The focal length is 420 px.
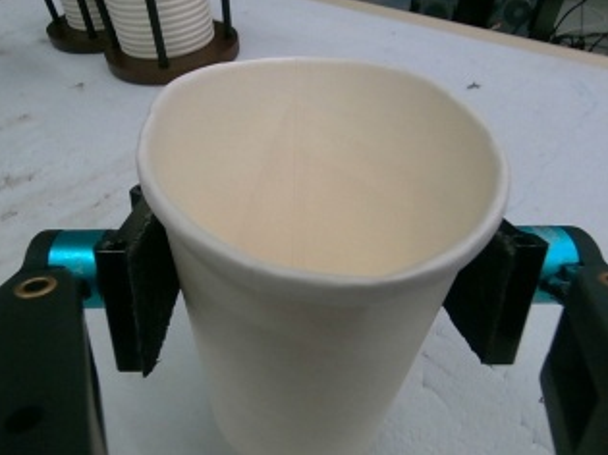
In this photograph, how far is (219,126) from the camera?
95mm

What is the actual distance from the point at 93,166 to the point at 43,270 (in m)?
0.186

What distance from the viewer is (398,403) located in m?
0.140

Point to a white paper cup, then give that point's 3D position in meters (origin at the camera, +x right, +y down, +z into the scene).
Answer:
(313, 160), at (0.002, -0.017, 0.109)

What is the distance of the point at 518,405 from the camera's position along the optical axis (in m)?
0.140

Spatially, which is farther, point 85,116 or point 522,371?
point 85,116

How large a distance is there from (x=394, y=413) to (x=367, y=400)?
0.202 feet

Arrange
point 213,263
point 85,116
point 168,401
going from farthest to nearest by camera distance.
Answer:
point 85,116 > point 168,401 > point 213,263

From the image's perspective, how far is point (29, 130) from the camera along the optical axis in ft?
0.861

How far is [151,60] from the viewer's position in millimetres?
306

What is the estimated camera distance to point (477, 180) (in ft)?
0.269

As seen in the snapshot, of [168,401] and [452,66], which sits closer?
[168,401]

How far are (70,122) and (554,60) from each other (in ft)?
1.114

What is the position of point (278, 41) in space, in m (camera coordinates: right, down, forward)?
(-0.022, -0.157, 0.352)

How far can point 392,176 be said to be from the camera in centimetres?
10.1

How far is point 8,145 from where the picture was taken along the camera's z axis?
25.0 centimetres

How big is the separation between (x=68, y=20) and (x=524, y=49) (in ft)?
1.245

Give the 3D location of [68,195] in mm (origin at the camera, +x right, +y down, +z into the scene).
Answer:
(-127, -17, 215)
